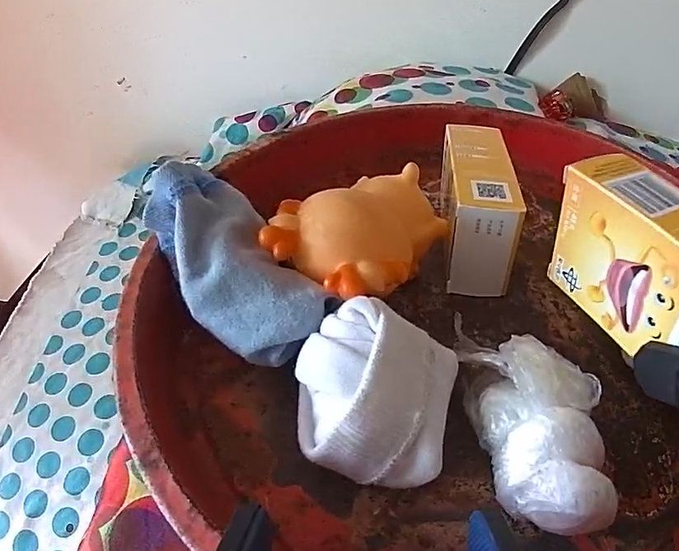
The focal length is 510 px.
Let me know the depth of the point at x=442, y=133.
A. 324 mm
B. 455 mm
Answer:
A.
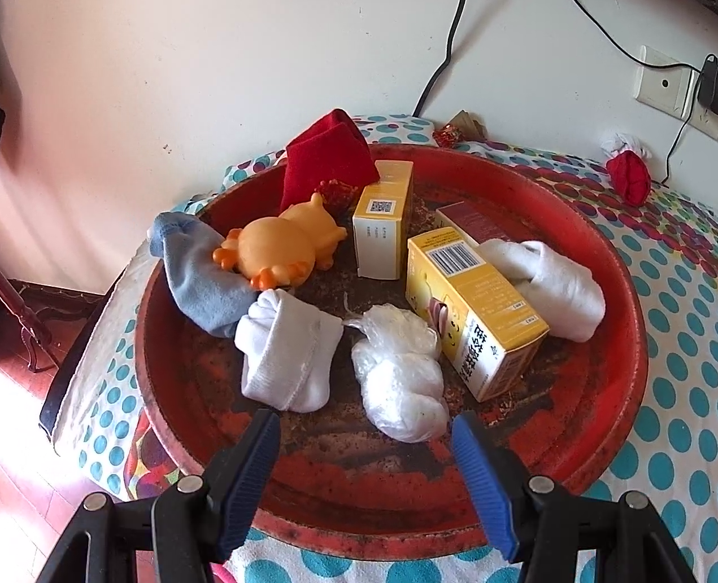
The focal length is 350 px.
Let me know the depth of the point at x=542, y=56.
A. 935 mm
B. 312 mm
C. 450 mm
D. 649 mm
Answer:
B.
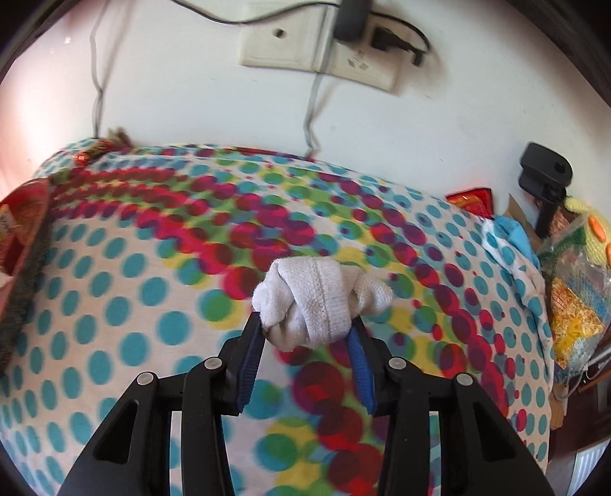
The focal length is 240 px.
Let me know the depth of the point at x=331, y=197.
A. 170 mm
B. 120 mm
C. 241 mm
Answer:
C.
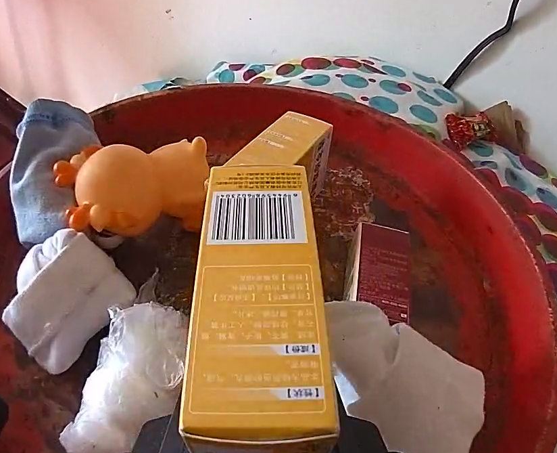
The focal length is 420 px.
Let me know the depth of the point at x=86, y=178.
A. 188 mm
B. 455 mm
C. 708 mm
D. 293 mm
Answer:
A.
